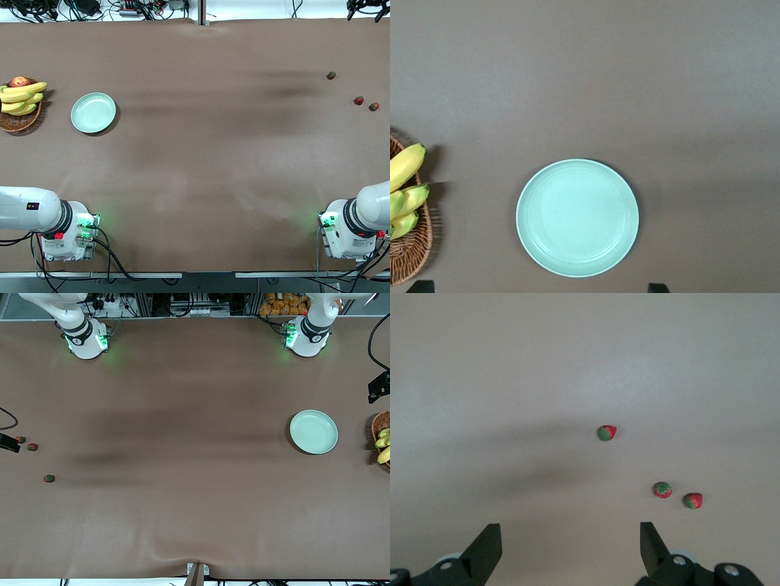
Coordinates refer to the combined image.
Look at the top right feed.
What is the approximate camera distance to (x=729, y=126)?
23.24 inches

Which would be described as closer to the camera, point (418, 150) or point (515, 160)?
point (418, 150)

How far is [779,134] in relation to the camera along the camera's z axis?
592 millimetres

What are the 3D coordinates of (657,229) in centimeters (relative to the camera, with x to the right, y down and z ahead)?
(12.2, 13.9, 60.4)

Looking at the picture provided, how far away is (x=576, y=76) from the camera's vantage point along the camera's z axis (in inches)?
22.87

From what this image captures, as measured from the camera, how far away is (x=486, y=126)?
58.7 centimetres

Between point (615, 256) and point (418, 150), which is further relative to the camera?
point (615, 256)

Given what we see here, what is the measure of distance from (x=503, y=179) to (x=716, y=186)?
351mm

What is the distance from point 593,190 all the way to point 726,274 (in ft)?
0.883

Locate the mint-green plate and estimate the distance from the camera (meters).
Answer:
(577, 219), 0.598 meters

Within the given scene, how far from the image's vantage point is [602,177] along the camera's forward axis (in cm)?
58.9

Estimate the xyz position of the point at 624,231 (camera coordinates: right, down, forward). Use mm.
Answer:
(64, 141, 590)

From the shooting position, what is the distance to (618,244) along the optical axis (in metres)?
0.591

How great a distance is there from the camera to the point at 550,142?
59.0 centimetres

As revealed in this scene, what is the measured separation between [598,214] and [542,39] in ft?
0.972

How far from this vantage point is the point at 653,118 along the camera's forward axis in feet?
1.929

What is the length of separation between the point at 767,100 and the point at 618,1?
28.1 cm
